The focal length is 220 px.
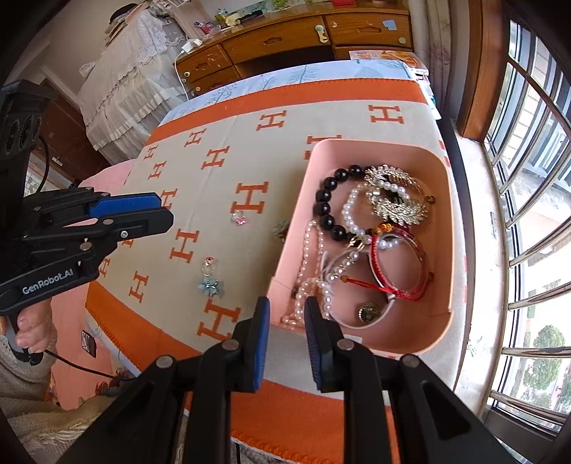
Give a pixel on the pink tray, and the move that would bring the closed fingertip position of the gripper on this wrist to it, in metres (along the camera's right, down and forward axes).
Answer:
(450, 228), offset (0.122, -0.049, 0.000)

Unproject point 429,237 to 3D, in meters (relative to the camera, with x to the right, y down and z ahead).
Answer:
(0.131, -0.007, 0.170)

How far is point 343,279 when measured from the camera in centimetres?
16.9

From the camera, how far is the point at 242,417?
16.8 centimetres

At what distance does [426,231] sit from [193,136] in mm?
433

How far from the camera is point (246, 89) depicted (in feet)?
1.283

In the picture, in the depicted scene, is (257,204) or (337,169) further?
(257,204)

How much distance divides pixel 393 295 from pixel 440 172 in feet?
0.390

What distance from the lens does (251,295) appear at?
0.214m

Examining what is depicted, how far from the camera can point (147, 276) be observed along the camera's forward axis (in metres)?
0.280

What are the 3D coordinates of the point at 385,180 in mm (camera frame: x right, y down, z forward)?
(95, -62, 187)

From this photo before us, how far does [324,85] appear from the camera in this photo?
0.997 feet

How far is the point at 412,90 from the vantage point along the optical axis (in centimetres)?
24.2

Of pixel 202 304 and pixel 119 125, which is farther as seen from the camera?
pixel 119 125

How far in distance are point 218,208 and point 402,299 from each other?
234 mm

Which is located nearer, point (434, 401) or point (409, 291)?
point (434, 401)

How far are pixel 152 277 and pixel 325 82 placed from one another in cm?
43.4

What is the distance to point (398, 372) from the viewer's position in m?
0.063
